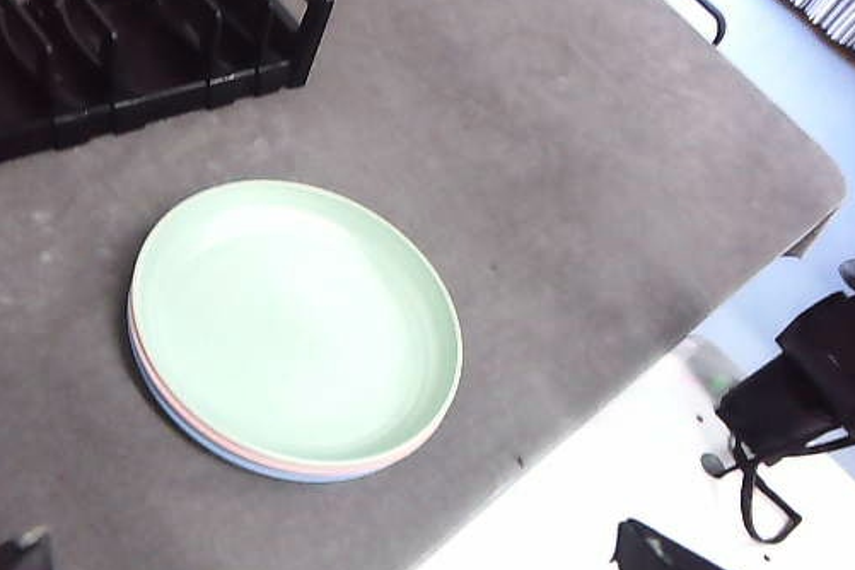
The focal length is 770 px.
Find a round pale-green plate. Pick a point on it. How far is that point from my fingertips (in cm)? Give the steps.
Where the fingertips would meet: pixel (341, 546), depth ≈ 12.3 cm
Round pale-green plate: pixel (297, 325), depth ≈ 49.0 cm
Ahead = object depth - fingertip depth = 49.0 - 12.3 = 36.7 cm
Right of the fingertips ≈ -2.5 cm
Down from the fingertips ≈ -5.2 cm
Total distance = sqrt(ahead^2 + right^2 + down^2) = sqrt(36.7^2 + (-2.5)^2 + (-5.2)^2) = 37.2 cm
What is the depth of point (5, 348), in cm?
42.6
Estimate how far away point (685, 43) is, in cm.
88.1
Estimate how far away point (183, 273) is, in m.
0.476
